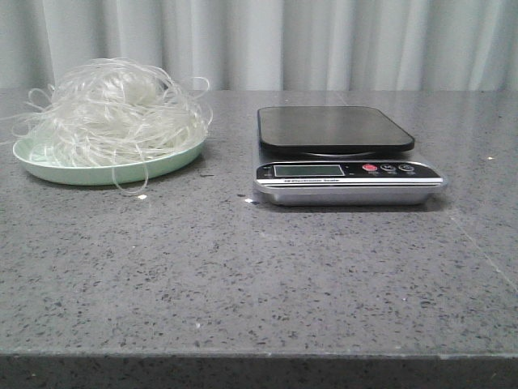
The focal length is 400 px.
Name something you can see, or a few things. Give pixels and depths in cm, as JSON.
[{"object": "white translucent vermicelli bundle", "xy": [124, 115], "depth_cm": 35.3}, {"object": "white pleated curtain", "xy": [239, 45], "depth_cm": 80.6}, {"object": "pale green round plate", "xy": [96, 160], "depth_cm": 34.4}, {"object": "silver black kitchen scale", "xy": [317, 156], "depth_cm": 34.7}]
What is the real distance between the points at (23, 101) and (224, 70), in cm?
40.6
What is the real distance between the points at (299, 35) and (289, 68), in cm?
6.7
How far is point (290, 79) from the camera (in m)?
0.828
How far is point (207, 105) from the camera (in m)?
0.776
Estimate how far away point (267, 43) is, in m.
0.733
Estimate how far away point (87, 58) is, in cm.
76.1
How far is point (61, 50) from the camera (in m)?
0.738
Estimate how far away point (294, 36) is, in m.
0.800
